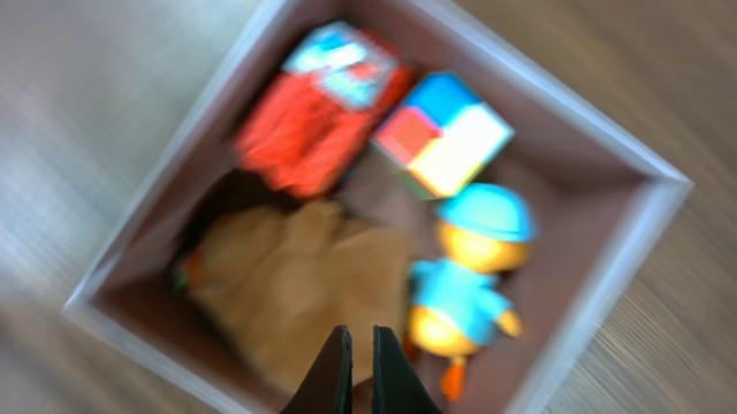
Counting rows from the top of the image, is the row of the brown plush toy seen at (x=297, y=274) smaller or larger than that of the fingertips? Smaller.
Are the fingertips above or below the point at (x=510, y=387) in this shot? Above.
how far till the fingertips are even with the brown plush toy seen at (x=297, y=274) Around 10.7 cm.
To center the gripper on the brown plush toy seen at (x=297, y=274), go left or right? Left.
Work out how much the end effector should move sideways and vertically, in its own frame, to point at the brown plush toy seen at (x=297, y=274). 3.9 cm left; 5.4 cm down.
